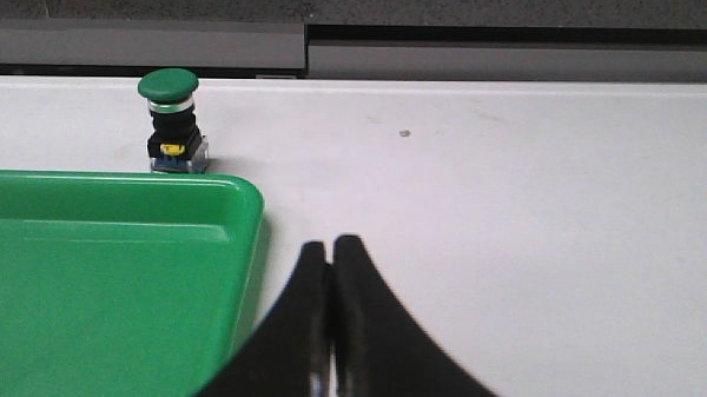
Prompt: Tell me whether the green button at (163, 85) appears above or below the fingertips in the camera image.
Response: Above.

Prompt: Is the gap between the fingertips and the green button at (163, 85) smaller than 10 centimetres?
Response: No.

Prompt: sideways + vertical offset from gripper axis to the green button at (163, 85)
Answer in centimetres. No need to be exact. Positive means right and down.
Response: [-11, 4]

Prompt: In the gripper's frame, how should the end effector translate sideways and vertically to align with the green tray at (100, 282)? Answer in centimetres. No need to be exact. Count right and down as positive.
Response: [-13, 13]

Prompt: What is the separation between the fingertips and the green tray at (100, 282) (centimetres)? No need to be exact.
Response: 26

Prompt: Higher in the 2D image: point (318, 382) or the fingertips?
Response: The fingertips.

